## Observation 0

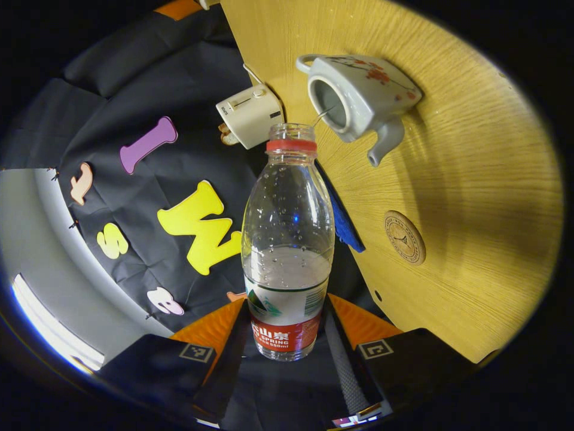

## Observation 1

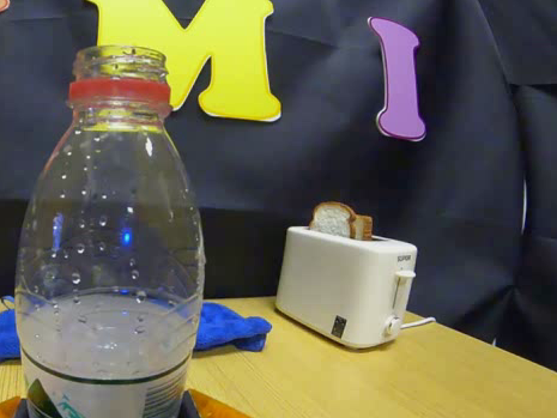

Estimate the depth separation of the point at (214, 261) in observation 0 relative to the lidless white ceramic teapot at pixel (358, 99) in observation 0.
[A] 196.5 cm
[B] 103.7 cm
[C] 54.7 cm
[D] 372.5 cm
C
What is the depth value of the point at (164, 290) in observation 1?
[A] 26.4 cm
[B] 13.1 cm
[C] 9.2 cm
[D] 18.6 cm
C
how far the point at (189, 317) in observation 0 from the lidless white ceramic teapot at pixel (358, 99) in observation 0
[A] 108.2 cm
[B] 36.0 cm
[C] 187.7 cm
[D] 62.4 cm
A
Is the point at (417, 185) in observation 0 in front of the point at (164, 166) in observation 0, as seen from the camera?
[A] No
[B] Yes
B
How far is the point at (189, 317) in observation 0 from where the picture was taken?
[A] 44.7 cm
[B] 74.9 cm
B
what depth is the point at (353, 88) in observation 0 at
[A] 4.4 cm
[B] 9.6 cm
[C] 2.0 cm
B
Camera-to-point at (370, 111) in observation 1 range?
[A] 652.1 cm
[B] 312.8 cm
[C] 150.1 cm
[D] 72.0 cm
D
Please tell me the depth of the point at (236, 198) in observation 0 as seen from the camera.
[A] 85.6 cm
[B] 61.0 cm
B
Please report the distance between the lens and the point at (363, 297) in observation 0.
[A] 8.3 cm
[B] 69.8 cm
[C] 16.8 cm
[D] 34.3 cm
B
